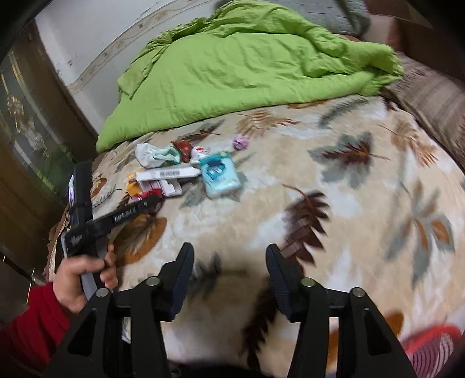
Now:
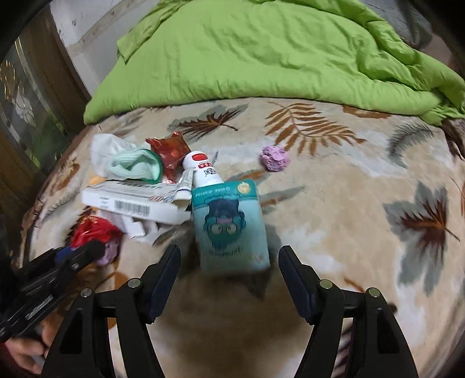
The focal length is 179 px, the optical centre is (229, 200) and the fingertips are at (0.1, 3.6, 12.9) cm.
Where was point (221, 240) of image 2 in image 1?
[215, 176]
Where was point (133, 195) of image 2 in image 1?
[169, 168]
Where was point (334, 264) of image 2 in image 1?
[275, 179]
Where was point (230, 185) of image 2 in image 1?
[216, 154]
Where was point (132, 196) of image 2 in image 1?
[169, 168]
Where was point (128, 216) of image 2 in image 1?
[167, 180]
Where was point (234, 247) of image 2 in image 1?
[222, 178]
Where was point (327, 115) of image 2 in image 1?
[275, 114]
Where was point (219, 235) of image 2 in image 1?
[214, 174]
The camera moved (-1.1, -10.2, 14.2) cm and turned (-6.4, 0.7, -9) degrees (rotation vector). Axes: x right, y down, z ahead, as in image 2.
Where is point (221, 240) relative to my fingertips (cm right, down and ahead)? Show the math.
Same point in image 1: (215, 176)
Lens distortion: small
With the camera's turn undone = (215, 176) rotated by (6.4, -0.7, 9) degrees = (218, 153)
Disparity in y = 153 − 240 = -87 px
Pixels from centre = 153 − 200 = -47 px
Depth = (focal length × move down − pixels from centre × move ahead) ÷ disparity = (179 × (-10.2) − (-47) × 14.2) ÷ (-87) = (-1825.8 − (-667.4)) ÷ (-87) = -1158.4 ÷ (-87) = 13.3 cm
Right of the camera = (x − centre x) × depth ÷ focal length = (221 − 229) × 13.3 ÷ 179 = -0.6 cm
Down from the camera = (y − centre y) × depth ÷ focal length = (240 − 200) × 13.3 ÷ 179 = 3.0 cm
From the fingertips = (right, down, depth) − fingertips = (-0.6, 3.0, 13.3) − (0.1, 3.6, 12.9) = (-0.7, -0.6, 0.4) cm
Would closing now pinch that exact spot? maybe
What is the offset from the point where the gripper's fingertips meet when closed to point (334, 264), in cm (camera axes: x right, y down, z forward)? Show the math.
Same point in image 1: (275, 179)
Lens distortion: too large to triangulate
Depth ≈ 11.9 cm
Right of the camera ≈ 8.4 cm
Down from the camera ≈ 5.1 cm
From the fingertips = (right, down, depth) − fingertips = (8.4, 5.1, 11.9) − (0.1, 3.6, 12.9) = (8.3, 1.5, -1.0) cm
Would closing now pinch that exact spot? no
